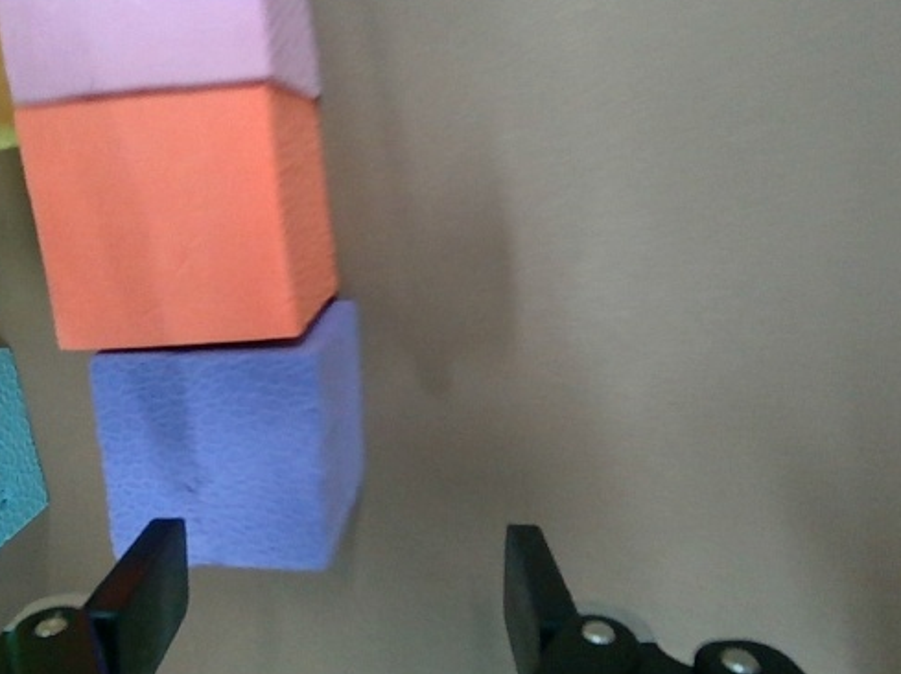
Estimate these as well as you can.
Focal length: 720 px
Relative to the purple block seen at (234, 441), the gripper is on the right.
Along the image's vertical axis, the orange block seen at (185, 216) is displaced from the purple block seen at (234, 441) in this direction: up.
As viewed by the camera, the gripper fingers sit, relative to the orange block seen at (185, 216), on the right.
